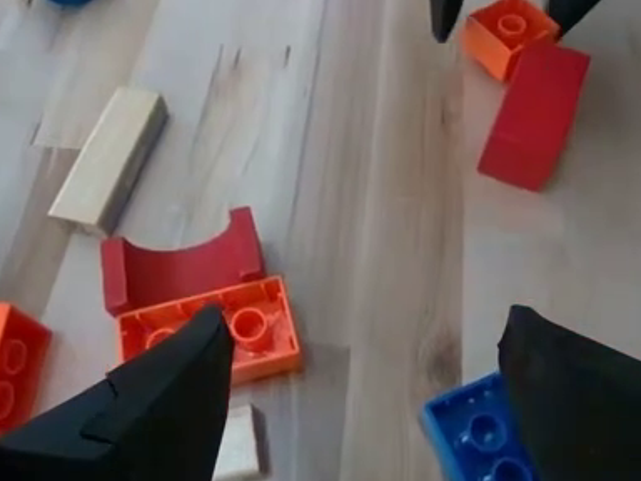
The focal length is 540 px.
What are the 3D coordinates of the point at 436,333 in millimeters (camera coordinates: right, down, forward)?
(46, 37, 217)

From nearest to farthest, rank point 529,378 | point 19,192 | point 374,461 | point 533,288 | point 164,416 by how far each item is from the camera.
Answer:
point 164,416
point 529,378
point 374,461
point 533,288
point 19,192

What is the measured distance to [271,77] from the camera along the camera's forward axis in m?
0.28

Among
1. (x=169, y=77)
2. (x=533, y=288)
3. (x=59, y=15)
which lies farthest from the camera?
(x=59, y=15)

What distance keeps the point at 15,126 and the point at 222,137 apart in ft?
0.36

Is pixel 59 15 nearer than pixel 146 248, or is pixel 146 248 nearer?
pixel 146 248

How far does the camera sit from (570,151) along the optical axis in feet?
0.84

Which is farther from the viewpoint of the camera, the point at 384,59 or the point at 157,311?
the point at 384,59

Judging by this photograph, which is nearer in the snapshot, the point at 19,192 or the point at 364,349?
the point at 364,349

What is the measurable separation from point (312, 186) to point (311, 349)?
77mm

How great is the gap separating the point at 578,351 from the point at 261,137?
20.5 centimetres

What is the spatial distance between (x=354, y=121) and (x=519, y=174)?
0.270 feet

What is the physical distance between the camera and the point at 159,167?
25.8 cm

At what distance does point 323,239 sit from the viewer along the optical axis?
23.8cm

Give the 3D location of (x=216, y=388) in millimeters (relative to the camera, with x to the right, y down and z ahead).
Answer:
(-18, 25, 91)

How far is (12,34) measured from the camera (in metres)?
0.30

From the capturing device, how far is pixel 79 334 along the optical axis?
0.22m

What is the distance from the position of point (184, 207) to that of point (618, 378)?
20.5 cm

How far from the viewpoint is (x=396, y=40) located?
292 mm

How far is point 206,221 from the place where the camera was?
9.60 inches

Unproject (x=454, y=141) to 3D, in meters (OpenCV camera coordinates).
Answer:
(0.064, -0.048, 0.260)

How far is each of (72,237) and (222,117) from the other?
0.09 m

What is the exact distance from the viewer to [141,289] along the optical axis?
0.21 m
